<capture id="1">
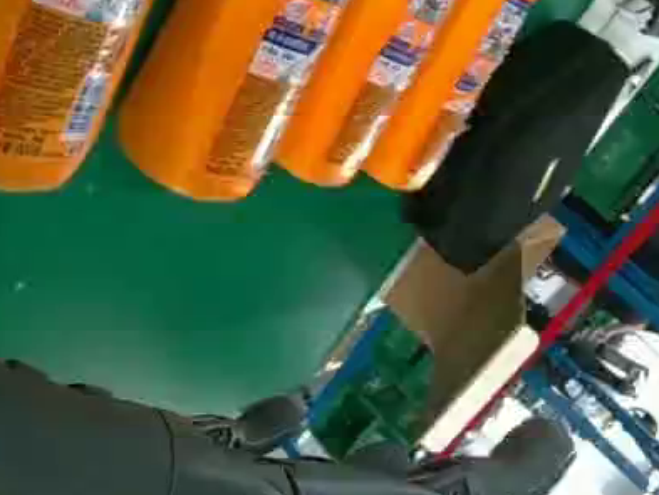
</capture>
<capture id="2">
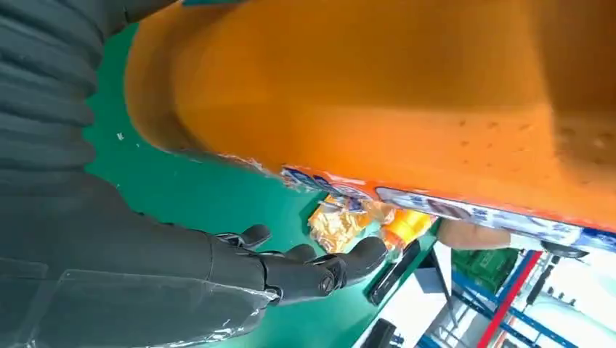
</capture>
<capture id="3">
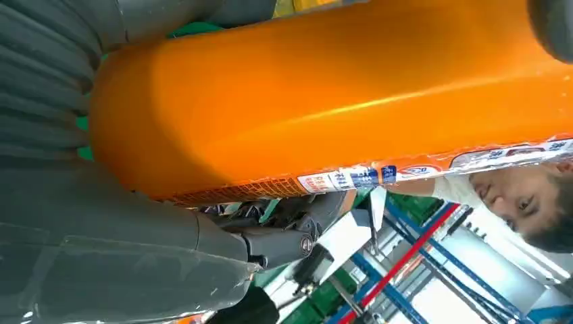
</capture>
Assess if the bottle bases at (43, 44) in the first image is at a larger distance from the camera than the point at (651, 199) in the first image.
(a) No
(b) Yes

(a)

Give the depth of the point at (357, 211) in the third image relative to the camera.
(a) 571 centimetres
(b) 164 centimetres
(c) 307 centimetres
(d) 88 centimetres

(d)

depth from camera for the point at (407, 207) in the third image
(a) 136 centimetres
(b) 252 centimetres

(b)

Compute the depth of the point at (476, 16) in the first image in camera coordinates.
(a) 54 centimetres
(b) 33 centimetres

(a)

